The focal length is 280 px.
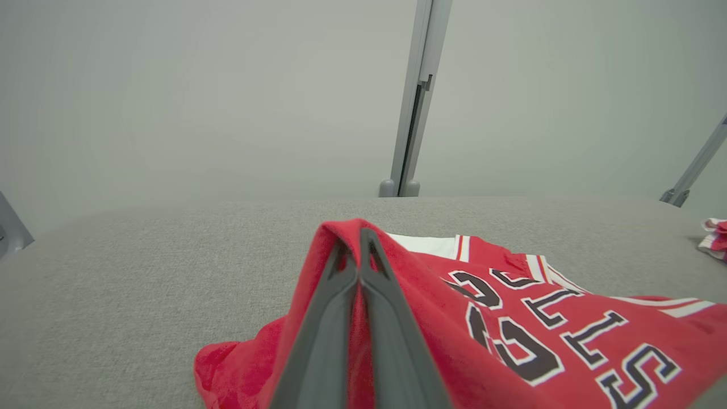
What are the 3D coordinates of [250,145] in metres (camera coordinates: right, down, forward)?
(-0.265, -0.169, 0.650)

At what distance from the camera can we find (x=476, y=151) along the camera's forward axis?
74.9cm

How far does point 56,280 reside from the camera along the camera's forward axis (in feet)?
0.825

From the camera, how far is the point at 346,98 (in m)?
0.625

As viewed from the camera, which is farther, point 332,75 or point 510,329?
point 332,75

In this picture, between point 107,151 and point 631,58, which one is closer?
point 107,151

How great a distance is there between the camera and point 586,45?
628 mm

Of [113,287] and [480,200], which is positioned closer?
[113,287]

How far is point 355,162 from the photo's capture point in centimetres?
71.8

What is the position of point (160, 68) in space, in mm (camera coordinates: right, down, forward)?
(-402, -294, 533)

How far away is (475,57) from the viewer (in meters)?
0.612

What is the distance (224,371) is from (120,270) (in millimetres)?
181

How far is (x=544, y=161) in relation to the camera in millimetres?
800

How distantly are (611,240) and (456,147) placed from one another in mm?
435

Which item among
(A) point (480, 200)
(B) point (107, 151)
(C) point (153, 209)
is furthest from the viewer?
(B) point (107, 151)

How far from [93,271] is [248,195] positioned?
46.7cm

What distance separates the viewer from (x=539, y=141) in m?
0.759

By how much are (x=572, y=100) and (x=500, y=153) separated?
214 mm

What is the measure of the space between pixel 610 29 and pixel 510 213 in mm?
592

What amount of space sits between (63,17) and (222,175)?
0.392 meters

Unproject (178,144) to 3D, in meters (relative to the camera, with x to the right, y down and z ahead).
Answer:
(-0.420, -0.166, 0.621)

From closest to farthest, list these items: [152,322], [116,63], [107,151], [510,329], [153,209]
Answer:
[510,329]
[152,322]
[153,209]
[116,63]
[107,151]

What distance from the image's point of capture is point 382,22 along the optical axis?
552 mm
